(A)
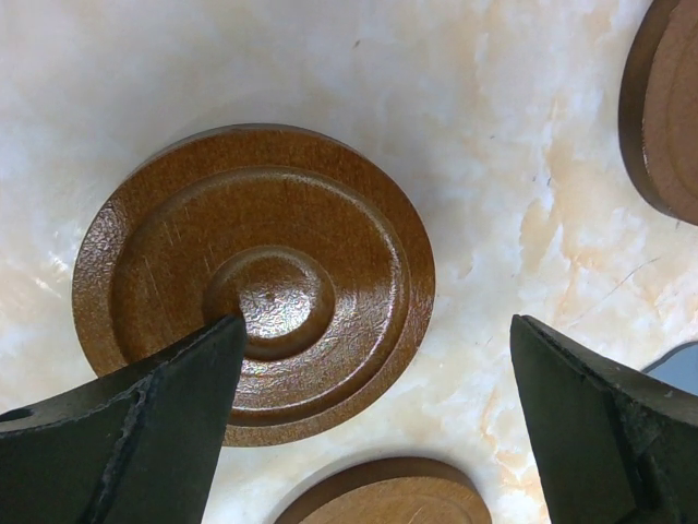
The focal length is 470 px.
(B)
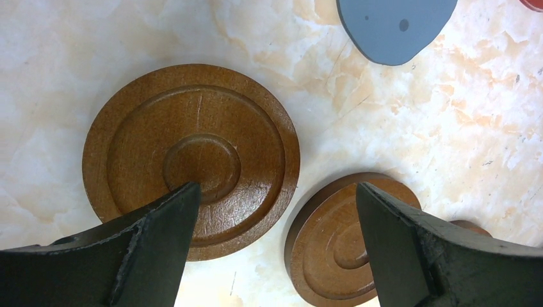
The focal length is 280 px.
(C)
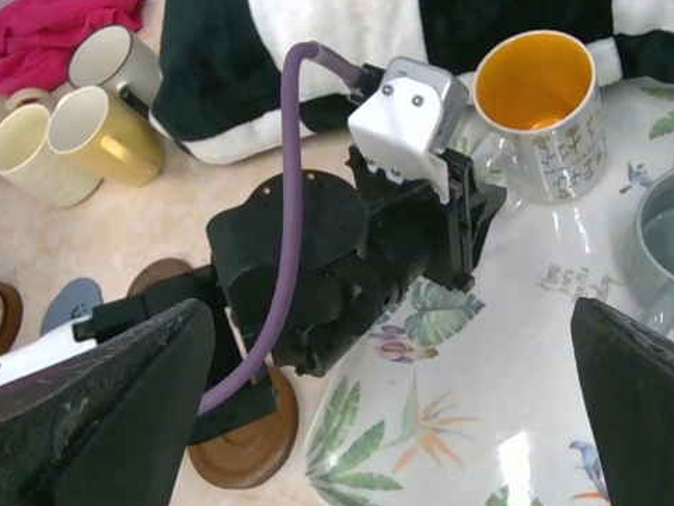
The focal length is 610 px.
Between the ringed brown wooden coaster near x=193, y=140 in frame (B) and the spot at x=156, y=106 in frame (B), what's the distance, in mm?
23
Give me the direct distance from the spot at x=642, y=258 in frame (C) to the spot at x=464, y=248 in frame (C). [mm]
118
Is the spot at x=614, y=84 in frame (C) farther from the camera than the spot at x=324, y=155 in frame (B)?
yes
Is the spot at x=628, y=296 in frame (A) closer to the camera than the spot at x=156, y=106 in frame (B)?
no
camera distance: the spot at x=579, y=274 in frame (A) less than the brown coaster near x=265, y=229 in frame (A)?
no
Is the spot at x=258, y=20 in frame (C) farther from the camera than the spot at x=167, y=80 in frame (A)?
yes
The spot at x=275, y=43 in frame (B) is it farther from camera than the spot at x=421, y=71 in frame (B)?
no
